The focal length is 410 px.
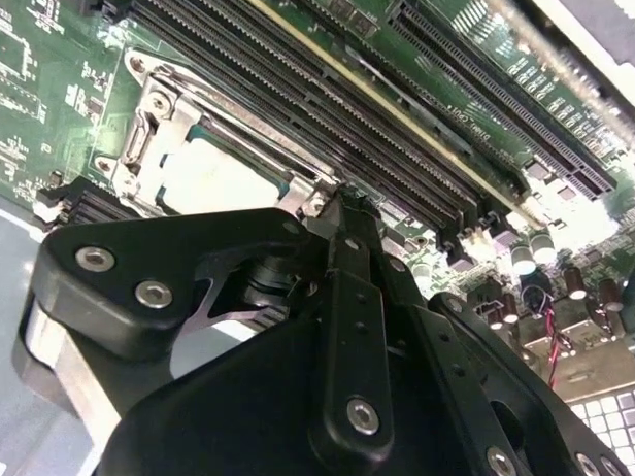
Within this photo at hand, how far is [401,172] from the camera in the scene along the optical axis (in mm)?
146

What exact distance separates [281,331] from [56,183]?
6.49 inches

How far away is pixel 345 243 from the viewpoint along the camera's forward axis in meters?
0.119

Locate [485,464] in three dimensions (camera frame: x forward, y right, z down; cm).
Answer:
(6.2, 2.6, 3.5)

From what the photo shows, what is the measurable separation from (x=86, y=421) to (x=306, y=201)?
0.110 metres

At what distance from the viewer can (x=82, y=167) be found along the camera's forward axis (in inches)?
7.16

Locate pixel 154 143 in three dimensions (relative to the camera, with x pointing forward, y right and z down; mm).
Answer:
(156, -62, -36)

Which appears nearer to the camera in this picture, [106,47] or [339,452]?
[339,452]

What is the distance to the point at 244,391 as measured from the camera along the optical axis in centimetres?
6.5

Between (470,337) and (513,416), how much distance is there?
0.069 feet

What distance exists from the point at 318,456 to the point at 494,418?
0.111ft

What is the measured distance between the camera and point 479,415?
7.1cm

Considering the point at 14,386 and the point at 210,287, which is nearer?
the point at 210,287

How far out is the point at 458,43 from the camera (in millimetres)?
108

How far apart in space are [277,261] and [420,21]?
73 mm

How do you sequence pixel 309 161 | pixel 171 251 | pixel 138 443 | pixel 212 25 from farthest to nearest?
pixel 309 161, pixel 212 25, pixel 171 251, pixel 138 443

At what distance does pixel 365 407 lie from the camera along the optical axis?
6.5 centimetres

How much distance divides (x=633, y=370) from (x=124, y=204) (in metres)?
0.219

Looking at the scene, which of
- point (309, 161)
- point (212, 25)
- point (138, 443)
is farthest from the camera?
point (309, 161)

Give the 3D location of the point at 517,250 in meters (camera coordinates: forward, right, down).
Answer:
(0.162, 0.080, 0.005)

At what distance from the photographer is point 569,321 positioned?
0.555 ft

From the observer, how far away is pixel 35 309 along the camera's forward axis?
0.072m

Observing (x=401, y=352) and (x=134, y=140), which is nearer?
(x=401, y=352)
